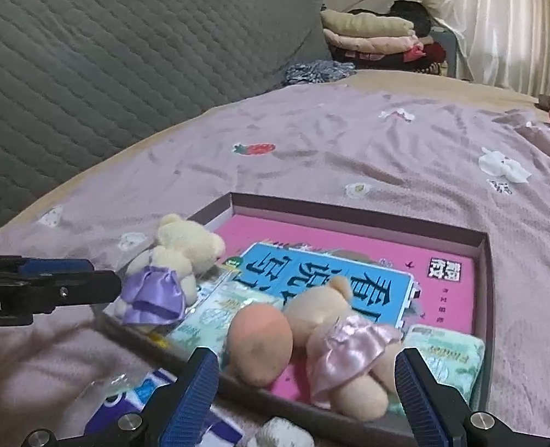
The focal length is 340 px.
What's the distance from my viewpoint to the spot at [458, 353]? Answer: 0.170 meters
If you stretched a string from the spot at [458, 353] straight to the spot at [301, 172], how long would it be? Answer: 0.362 meters
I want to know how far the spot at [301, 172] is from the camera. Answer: 0.492 meters
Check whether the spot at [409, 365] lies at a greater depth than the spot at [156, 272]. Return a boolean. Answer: False
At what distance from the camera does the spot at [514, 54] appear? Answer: 1.846 meters
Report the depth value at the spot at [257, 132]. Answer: 0.665 meters
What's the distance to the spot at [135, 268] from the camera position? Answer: 0.257 meters
